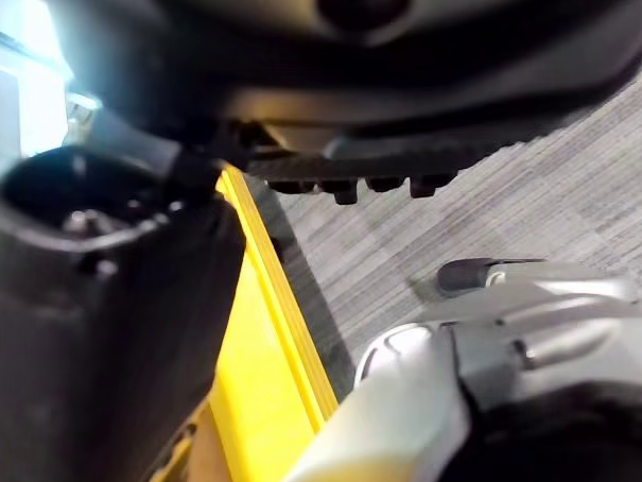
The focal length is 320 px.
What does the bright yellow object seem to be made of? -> It looks like plastic.
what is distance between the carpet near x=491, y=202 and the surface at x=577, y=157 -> 5.7 inches
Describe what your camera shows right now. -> Dark mechanical parts fill the top and left of a blurry close-up view, with a bright yellow straight-edged object, a whitish-grey piece of equipment and a grey streaked floor beyond them.
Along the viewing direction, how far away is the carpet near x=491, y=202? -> 22.5 inches
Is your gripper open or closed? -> I can't tell from this view.
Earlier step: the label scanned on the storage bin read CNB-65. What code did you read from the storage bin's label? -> CNB-65
